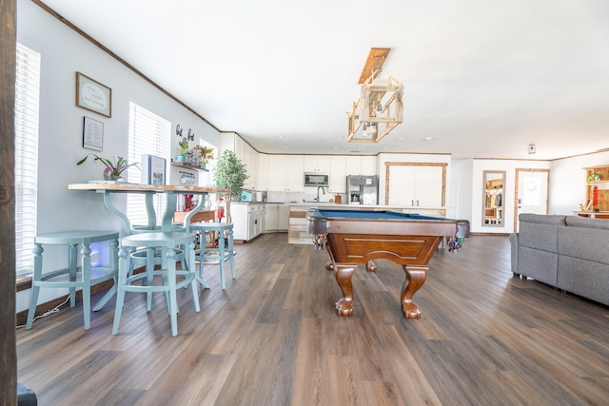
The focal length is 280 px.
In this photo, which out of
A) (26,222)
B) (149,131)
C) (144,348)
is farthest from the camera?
(149,131)

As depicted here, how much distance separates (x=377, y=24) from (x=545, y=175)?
372 inches

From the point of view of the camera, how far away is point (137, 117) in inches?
134

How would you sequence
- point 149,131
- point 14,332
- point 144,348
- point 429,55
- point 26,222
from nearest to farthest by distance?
point 14,332, point 144,348, point 26,222, point 429,55, point 149,131

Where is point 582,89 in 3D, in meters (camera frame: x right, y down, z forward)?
(3.44, -1.40, 3.48)

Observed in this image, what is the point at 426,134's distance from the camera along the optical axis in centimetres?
589

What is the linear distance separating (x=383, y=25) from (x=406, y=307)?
7.61 ft

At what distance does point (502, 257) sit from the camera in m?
5.11

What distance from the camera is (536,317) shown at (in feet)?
7.77

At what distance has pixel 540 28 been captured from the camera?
2.30 meters

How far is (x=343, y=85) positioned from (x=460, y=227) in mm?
2247

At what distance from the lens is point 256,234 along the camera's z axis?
6.88m

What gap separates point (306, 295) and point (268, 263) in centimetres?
144

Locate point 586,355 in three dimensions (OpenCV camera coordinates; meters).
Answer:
(1.77, 0.95, 1.76)

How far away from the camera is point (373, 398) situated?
1330 mm

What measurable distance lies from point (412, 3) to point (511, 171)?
8.70m

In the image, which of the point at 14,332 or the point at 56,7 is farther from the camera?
the point at 56,7

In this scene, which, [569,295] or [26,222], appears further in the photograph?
[569,295]

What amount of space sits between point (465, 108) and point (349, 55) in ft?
8.24

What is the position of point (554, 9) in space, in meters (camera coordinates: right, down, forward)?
(1.84, -1.43, 2.08)

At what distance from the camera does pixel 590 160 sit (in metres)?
7.41

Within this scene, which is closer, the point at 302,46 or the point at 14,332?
the point at 14,332

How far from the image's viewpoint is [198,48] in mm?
2754
